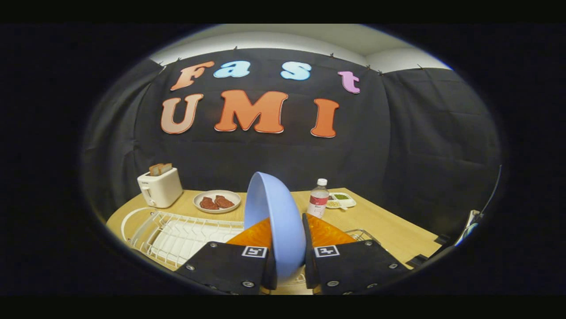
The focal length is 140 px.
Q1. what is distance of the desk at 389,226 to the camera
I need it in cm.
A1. The depth is 38.1 cm.

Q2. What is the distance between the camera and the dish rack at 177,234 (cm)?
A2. The camera is 26.8 cm from the dish rack at 177,234.

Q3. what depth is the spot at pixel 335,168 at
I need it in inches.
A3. Roughly 30.9 in.

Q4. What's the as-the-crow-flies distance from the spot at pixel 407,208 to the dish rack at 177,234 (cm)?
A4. Just about 120.2 cm.

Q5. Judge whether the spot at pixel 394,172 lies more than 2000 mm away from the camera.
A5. no

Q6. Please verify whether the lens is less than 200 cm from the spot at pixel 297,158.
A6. yes

